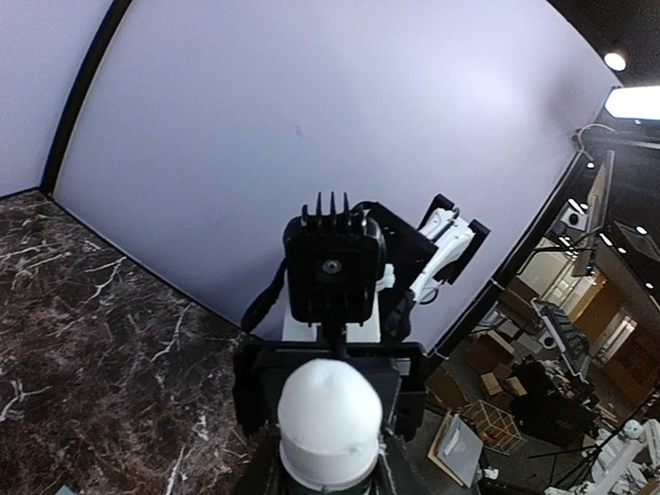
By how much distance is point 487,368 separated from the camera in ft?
10.655

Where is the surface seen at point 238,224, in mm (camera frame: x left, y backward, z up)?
(167, -705, 50)

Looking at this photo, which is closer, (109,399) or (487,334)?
(109,399)

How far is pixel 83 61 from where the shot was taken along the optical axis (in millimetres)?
585

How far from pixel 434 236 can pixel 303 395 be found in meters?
0.386

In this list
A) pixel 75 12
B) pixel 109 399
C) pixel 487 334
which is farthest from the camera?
pixel 487 334

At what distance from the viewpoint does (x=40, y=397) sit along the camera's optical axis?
318mm

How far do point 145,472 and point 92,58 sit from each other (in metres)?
0.839

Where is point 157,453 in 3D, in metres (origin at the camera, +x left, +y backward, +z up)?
(0.045, -0.080, -0.057)

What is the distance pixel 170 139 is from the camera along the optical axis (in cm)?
66.0

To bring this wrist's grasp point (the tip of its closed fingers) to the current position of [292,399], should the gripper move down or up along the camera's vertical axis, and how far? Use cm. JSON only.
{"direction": "up", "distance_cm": 2.3}

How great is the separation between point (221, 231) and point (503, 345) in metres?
3.393

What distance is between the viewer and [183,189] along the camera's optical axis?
27.16 inches

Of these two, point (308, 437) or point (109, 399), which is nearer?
point (308, 437)

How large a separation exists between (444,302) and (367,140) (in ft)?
1.230

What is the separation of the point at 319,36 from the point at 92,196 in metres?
0.614

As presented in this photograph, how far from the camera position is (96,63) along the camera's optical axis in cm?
60.4

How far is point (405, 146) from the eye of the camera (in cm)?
63.5

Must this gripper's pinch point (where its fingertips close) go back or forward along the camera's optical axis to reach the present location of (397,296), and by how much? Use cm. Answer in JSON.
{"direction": "forward", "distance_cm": 15.0}

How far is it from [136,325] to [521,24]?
0.918 meters

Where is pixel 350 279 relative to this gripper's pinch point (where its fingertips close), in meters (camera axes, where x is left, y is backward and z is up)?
(-0.009, -0.048, 0.042)

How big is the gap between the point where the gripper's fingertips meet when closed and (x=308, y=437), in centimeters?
3.3

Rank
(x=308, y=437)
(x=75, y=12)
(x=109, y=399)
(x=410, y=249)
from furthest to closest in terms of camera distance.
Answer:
(x=75, y=12) → (x=109, y=399) → (x=410, y=249) → (x=308, y=437)

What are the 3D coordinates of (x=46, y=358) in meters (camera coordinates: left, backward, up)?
(0.375, -0.368, -0.149)

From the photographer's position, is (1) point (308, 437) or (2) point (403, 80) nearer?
(1) point (308, 437)

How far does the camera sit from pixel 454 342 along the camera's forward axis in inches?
28.95

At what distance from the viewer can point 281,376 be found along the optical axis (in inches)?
6.10
